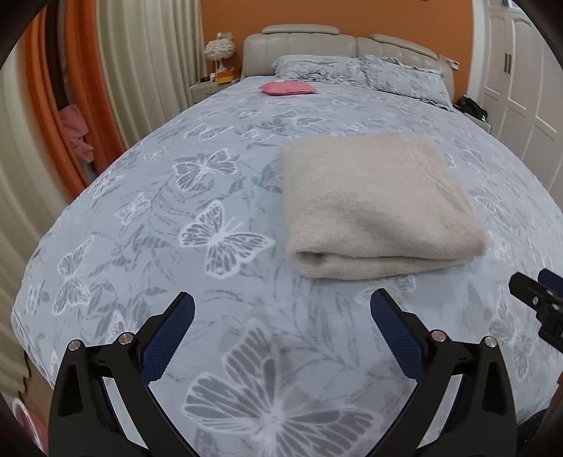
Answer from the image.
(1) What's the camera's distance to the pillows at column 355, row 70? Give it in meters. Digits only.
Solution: 1.084
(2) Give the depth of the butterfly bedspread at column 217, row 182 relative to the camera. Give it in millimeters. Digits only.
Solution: 331
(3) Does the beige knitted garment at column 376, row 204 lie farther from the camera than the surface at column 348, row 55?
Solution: nope
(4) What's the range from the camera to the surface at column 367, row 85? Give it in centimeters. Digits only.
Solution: 107.6
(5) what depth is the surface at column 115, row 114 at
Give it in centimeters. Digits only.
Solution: 85.8
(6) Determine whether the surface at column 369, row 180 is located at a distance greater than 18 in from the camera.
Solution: nope
